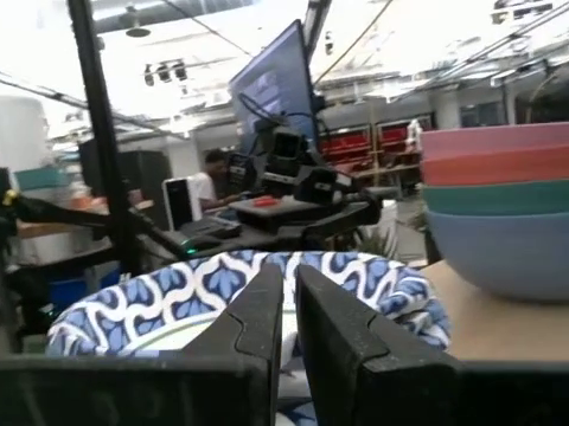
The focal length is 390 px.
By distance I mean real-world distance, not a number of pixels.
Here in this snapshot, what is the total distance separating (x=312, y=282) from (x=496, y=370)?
2.11 inches

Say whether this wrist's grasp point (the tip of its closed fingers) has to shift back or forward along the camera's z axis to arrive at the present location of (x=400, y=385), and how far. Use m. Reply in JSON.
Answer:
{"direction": "back", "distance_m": 0.072}

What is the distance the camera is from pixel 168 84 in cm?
429.2

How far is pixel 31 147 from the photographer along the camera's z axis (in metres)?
3.394

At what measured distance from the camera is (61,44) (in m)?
3.389

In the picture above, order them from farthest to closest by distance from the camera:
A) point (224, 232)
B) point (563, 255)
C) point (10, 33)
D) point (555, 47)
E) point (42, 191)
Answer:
1. point (555, 47)
2. point (10, 33)
3. point (42, 191)
4. point (224, 232)
5. point (563, 255)

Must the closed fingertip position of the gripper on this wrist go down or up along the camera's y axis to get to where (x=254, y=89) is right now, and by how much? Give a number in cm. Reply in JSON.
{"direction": "up", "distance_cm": 51.1}

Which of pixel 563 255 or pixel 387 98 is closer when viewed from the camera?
pixel 563 255

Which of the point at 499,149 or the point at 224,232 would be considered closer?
the point at 499,149

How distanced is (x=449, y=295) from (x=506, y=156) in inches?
5.20

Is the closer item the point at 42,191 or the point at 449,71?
the point at 42,191

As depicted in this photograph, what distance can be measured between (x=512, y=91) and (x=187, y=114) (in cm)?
354.5

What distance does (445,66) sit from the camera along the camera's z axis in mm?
4244

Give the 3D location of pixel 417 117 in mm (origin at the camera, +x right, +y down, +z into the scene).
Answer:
(1460, -1052, 4327)

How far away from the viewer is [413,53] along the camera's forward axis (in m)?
4.219

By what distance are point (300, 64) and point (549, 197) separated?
3.417 ft

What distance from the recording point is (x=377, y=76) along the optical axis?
4272 mm

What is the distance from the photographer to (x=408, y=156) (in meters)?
4.327

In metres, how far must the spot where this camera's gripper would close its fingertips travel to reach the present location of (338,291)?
0.029

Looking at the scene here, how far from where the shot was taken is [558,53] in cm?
412.0

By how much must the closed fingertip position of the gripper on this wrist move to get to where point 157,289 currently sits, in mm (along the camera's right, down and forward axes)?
(-84, 30, 129)

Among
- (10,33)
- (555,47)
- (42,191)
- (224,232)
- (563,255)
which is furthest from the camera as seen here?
(555,47)

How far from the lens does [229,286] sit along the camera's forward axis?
0.266 meters

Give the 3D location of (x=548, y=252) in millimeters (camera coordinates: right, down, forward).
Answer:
(166, 25, 252)

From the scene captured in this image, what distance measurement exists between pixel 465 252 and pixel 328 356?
26.2 cm

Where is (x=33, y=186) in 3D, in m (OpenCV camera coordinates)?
(-1.429, -0.152, 2.055)

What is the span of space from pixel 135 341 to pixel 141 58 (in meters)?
4.672
